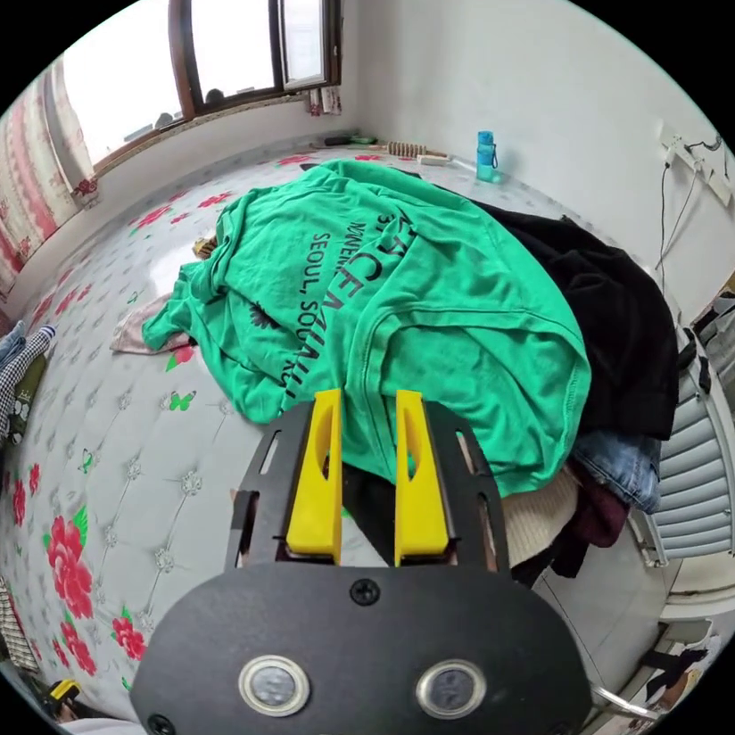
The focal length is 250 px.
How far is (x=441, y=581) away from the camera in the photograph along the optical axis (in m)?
0.041

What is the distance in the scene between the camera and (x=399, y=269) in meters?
0.223

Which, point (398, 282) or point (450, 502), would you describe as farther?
point (398, 282)

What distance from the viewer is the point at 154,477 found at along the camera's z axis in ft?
0.840

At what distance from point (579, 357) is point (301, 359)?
0.256 m

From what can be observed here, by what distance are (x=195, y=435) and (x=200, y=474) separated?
58mm

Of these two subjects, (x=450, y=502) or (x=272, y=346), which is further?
(x=272, y=346)

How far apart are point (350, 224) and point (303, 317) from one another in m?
0.127

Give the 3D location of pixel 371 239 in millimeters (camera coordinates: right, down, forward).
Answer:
(5, -143, 262)

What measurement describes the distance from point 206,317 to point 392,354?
0.324 meters

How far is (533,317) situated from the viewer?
18.0 centimetres

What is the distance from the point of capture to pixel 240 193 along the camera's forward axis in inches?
30.99

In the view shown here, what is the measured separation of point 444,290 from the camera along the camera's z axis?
21.9 cm

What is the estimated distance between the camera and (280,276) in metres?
0.284

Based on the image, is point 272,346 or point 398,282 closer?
point 398,282

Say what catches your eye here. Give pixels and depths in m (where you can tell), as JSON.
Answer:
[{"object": "green short sleeve", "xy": [391, 301], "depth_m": 0.215}, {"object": "black garment", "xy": [614, 318]}, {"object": "radiator", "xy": [694, 488]}]

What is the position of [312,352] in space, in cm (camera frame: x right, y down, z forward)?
(-5.6, -1.6, 25.1)

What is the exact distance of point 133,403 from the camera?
316 millimetres
